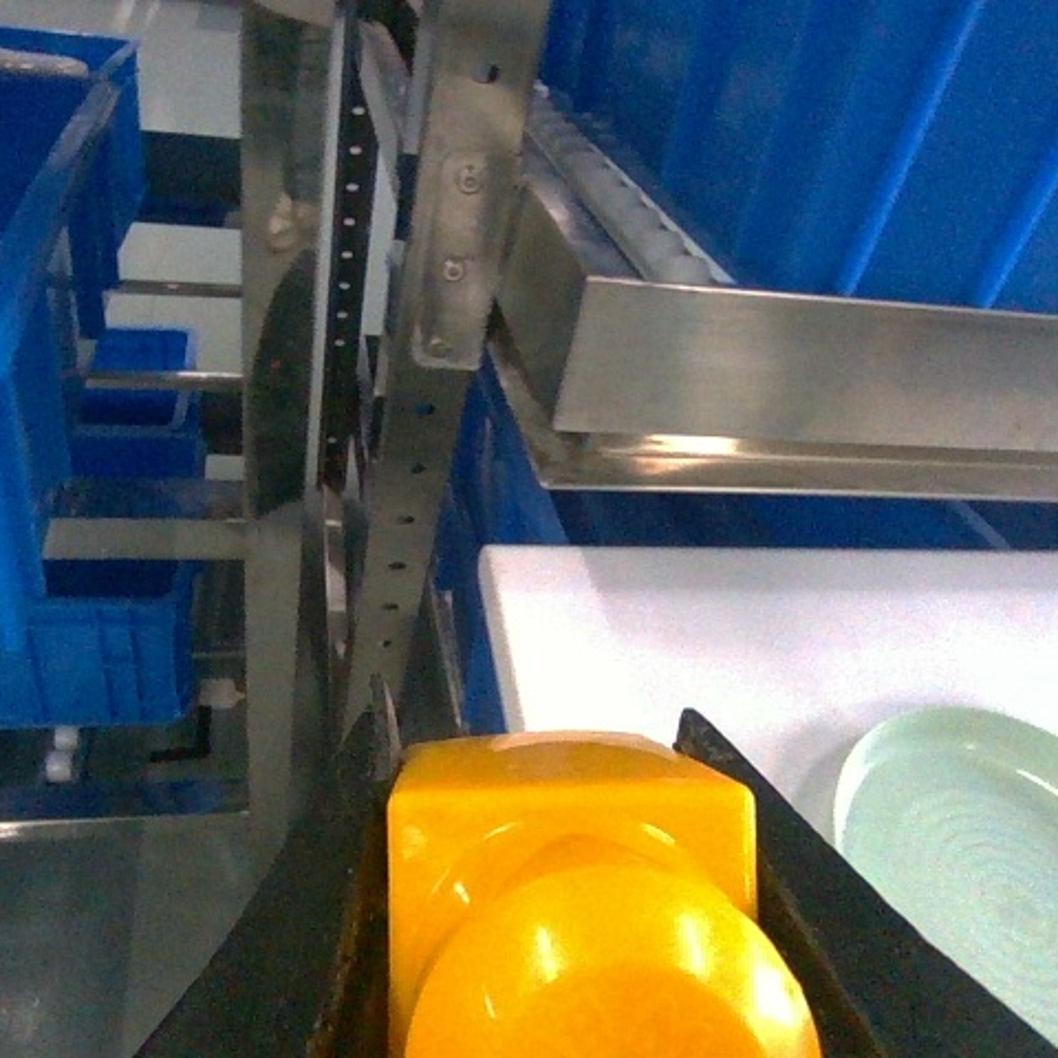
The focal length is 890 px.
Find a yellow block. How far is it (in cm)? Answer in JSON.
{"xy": [571, 871], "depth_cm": 6.6}
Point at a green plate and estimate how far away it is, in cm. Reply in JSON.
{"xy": [992, 832], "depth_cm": 40.1}
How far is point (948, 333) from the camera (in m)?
0.37
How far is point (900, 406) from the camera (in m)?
0.40
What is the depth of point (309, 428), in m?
0.54
